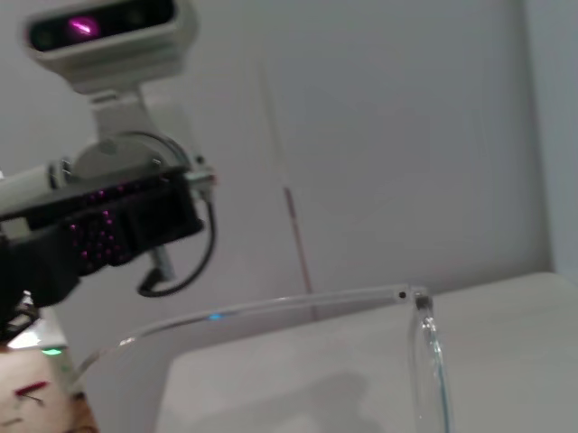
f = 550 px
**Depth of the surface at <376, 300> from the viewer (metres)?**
0.84

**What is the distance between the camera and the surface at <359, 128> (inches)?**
30

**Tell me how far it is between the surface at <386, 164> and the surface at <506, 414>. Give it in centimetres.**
38

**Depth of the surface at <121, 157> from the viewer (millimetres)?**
359

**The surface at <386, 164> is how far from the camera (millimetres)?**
789

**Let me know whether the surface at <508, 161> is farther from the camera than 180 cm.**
Nope

